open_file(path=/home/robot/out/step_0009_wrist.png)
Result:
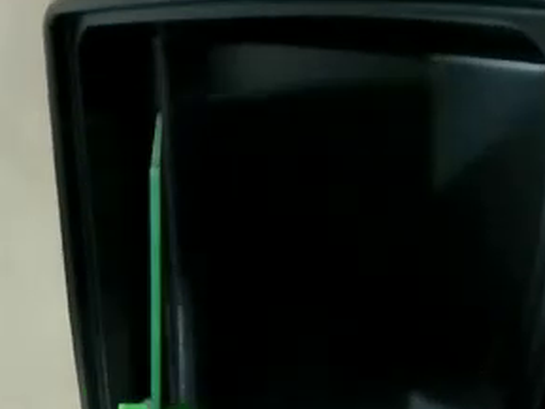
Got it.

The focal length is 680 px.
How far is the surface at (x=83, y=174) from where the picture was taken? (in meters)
0.178 meters.
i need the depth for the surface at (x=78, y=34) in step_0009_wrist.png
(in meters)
0.167 meters.
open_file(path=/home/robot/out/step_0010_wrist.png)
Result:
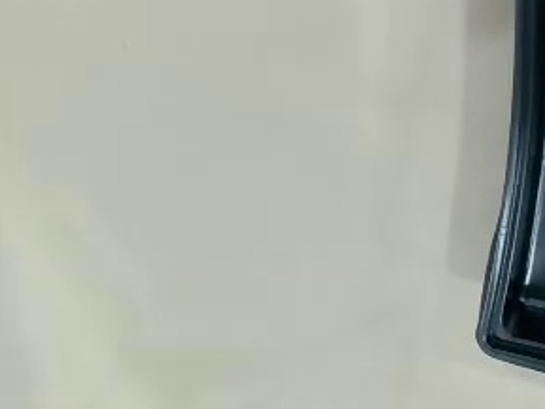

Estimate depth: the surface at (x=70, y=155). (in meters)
0.356 meters.
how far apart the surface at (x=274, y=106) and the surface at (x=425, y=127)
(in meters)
0.067 meters.
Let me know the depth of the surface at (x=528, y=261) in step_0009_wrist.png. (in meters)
0.124 meters.
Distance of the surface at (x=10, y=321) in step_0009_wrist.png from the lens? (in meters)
0.310 meters.
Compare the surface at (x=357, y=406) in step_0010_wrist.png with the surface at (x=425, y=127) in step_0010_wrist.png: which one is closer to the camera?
The surface at (x=425, y=127) in step_0010_wrist.png.
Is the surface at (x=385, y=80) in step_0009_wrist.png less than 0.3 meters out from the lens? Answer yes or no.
Yes.
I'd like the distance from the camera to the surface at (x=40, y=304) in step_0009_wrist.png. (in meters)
0.280 meters.
